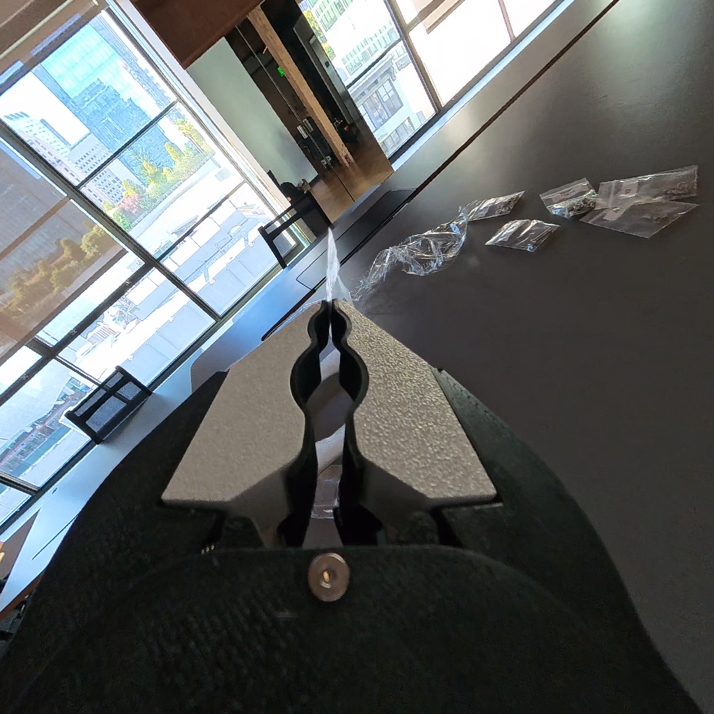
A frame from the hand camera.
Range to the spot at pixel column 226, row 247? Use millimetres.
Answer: approximately 3352 millimeters
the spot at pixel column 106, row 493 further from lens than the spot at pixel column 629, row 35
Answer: no
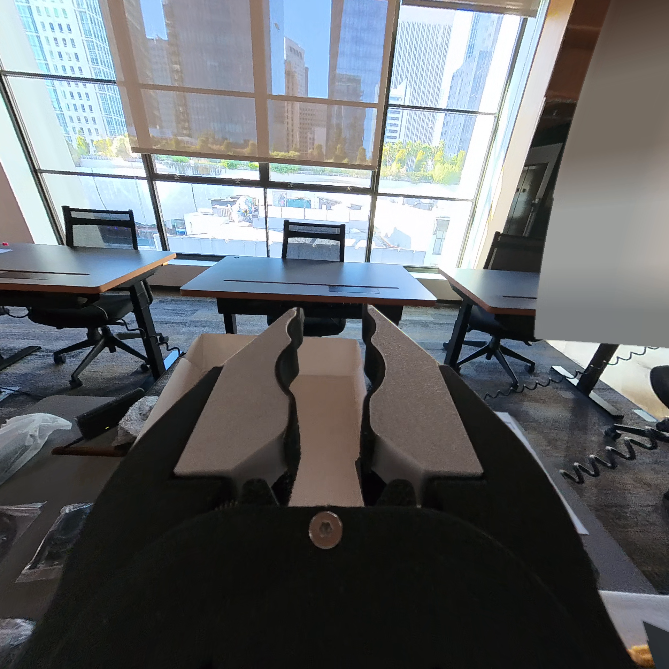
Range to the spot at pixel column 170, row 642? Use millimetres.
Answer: approximately 39 millimeters
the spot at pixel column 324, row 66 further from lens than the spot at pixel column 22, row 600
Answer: yes
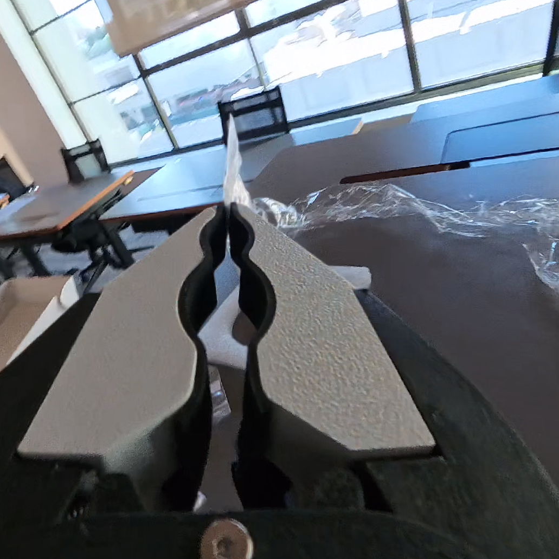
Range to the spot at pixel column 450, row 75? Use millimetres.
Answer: approximately 3281 millimeters
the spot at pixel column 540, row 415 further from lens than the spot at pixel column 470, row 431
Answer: yes
